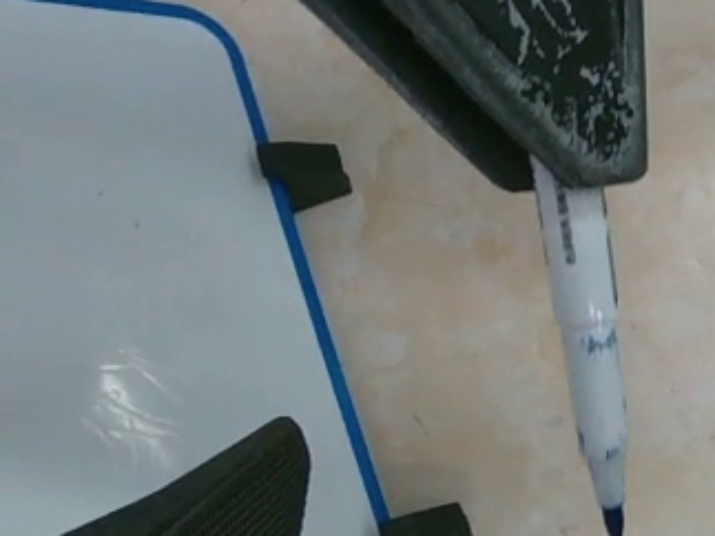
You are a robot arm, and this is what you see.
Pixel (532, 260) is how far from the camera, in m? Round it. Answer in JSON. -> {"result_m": 0.37}
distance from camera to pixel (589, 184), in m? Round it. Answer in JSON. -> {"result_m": 0.13}
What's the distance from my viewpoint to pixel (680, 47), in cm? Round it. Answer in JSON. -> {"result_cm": 37}
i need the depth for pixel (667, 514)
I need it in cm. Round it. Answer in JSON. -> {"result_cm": 33}
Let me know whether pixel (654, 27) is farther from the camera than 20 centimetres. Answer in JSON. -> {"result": true}
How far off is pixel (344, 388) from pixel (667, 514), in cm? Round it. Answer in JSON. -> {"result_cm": 13}
